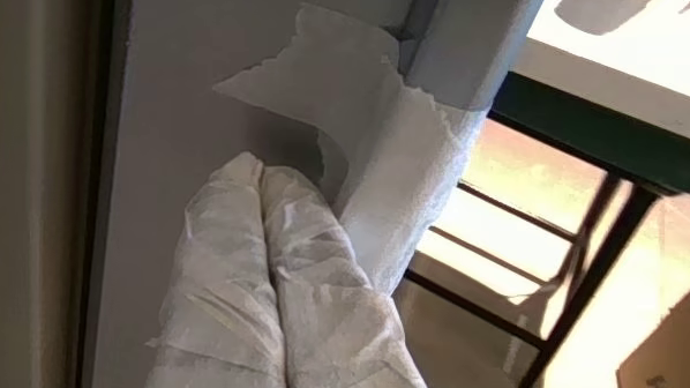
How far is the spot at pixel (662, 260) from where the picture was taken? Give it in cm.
187.6
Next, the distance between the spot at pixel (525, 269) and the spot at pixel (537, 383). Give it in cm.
29.6
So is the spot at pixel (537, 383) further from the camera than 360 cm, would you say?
no
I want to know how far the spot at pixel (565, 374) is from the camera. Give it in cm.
156.5
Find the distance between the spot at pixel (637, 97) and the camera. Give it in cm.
81.0
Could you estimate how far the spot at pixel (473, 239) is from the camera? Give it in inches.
70.0
